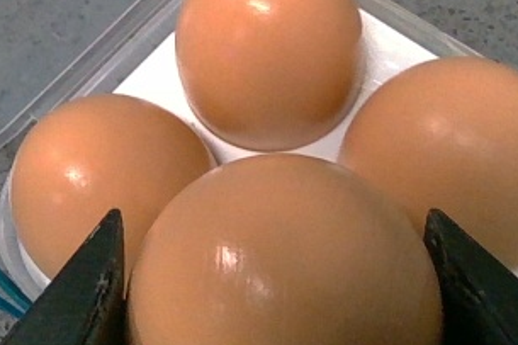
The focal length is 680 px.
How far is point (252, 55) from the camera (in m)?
0.129
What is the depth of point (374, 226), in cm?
7.8
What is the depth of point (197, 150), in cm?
13.3
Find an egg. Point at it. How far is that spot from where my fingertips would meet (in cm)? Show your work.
Where the fingertips would meet: at (256, 230), depth ≈ 10.0 cm
Egg: at (282, 298), depth ≈ 7.3 cm
Forward = object depth − fingertip depth = 7.3 − 10.0 = -2.7 cm
Right of the fingertips ≈ 0.1 cm
Down from the fingertips ≈ 0.1 cm
Total distance = √(forward² + right² + down²) = √((-2.7)² + 0.1² + 0.1²) = 2.7 cm
